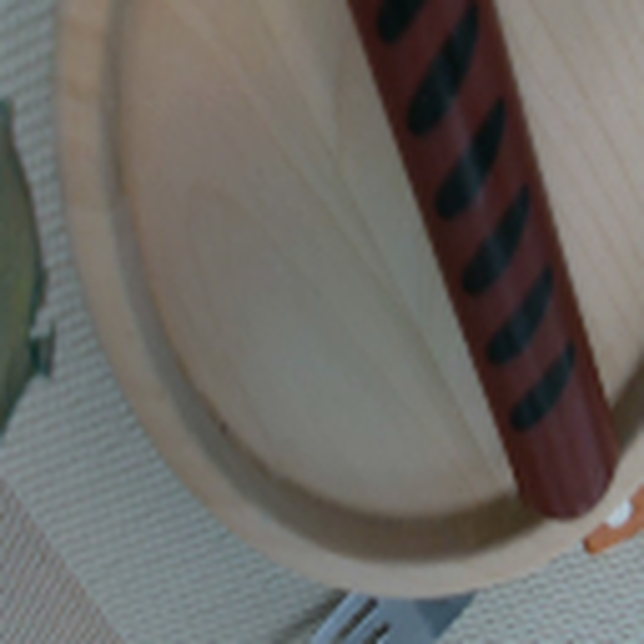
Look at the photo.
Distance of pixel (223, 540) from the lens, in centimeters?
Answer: 14.2 cm
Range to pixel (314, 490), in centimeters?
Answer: 13.1 cm
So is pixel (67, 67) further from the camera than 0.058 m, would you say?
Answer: yep
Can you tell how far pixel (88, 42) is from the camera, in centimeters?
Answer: 9.7 cm
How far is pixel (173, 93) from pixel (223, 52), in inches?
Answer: 0.4 in
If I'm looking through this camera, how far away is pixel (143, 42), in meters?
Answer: 0.100 m
